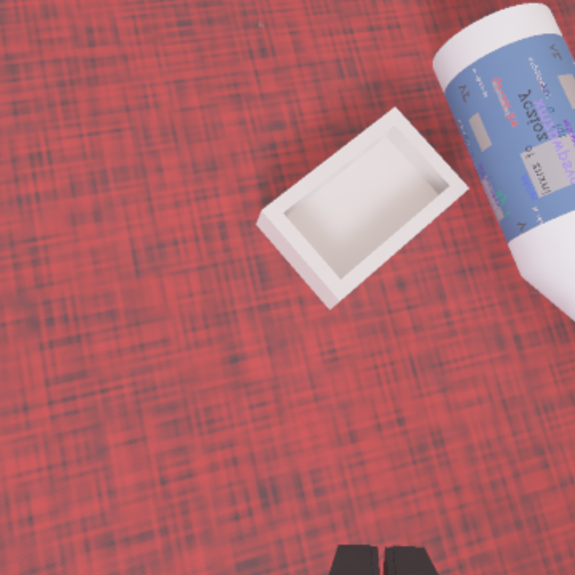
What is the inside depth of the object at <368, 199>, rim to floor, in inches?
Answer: Approximately 0.5 inches
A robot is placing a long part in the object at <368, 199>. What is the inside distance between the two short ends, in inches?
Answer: Approximately 2.6 inches
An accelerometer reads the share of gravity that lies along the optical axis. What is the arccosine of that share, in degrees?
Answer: Approximately 15°
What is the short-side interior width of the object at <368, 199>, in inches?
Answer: Approximately 1.4 inches
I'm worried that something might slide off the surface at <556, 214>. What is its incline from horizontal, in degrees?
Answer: Approximately 43°
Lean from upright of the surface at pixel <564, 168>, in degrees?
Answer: Approximately 67°
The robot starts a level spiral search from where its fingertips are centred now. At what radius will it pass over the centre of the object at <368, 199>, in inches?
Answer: Approximately 4.9 inches
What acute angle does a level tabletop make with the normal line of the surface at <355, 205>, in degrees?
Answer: Approximately 90°
